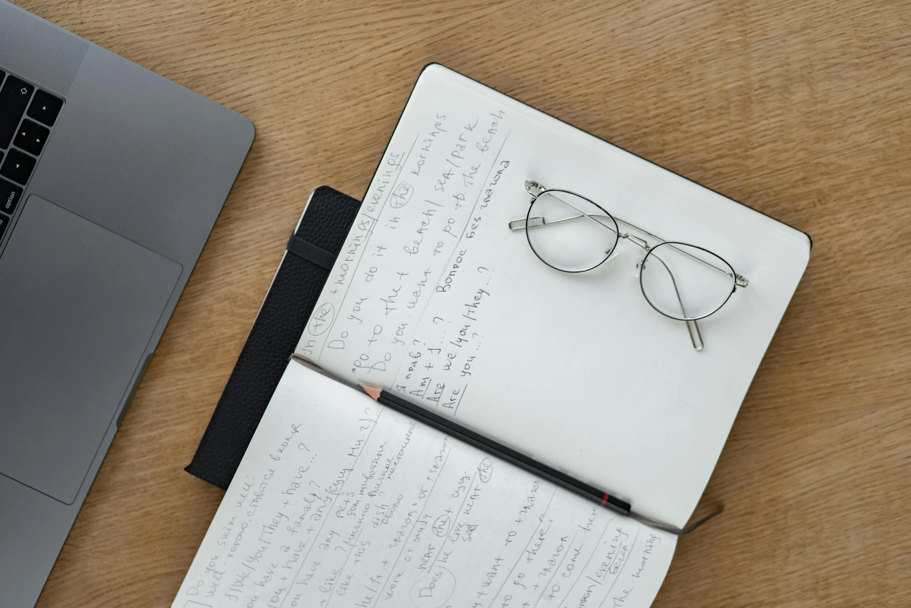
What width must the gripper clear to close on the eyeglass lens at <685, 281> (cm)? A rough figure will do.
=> A grasp on the eyeglass lens at <685, 281> requires a jaw opening of about 5 centimeters.
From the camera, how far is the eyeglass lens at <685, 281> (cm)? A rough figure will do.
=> From the lens, the eyeglass lens at <685, 281> is about 40 centimeters away.
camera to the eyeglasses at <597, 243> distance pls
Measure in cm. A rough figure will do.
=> From where the picture was taken, the eyeglasses at <597, 243> is about 40 centimeters away.
